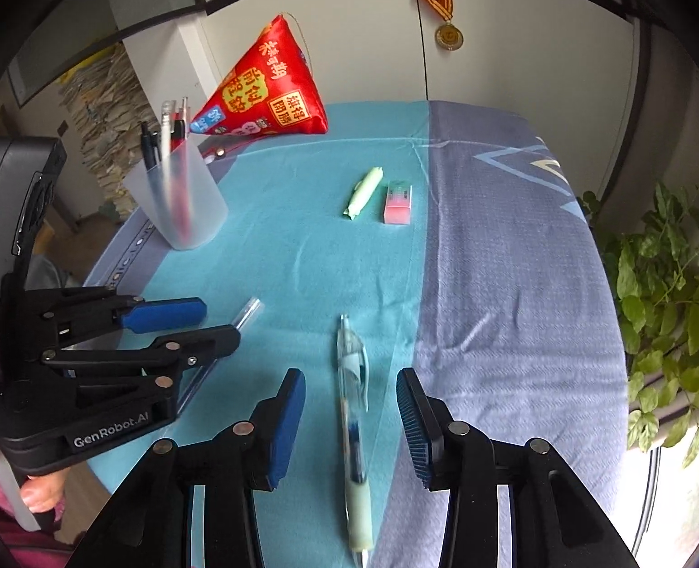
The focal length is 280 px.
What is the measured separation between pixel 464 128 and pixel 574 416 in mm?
331

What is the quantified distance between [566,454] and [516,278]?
115mm

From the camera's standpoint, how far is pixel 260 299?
0.187 m

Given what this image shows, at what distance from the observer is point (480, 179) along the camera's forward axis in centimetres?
22.7

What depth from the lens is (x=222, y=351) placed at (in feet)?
0.455

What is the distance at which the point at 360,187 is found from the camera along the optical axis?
0.738 ft

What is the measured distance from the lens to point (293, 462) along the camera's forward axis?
121mm

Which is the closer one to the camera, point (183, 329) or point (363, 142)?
point (183, 329)

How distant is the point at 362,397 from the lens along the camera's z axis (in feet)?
0.445

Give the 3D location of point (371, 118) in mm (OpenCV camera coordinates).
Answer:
(31, -232, 343)

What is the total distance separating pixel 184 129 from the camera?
7.02 inches

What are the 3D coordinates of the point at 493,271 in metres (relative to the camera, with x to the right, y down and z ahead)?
(0.095, -0.010, 0.168)

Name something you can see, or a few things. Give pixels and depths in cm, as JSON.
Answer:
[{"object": "pale green rubber grip", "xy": [359, 517], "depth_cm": 9.7}]

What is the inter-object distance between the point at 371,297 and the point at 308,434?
0.290 feet

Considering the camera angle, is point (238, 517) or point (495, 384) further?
point (495, 384)

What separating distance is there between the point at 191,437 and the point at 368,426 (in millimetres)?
110

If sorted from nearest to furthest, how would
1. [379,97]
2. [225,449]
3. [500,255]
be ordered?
[225,449]
[500,255]
[379,97]

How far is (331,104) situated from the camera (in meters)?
0.413
